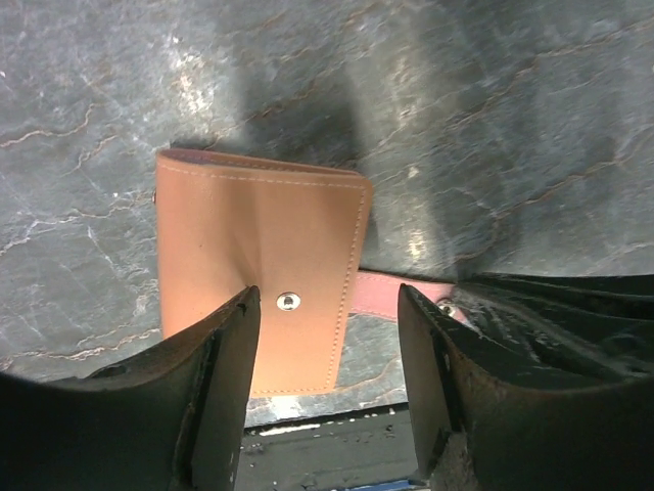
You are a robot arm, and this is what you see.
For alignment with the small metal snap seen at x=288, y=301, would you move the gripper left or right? Left.
